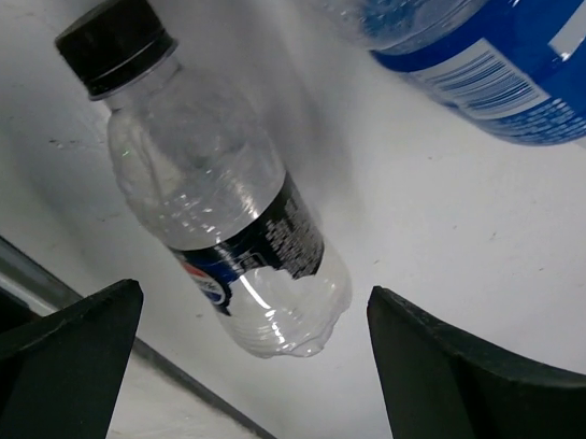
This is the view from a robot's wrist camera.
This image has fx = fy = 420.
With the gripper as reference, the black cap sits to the left.
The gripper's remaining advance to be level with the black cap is 3.3 centimetres.
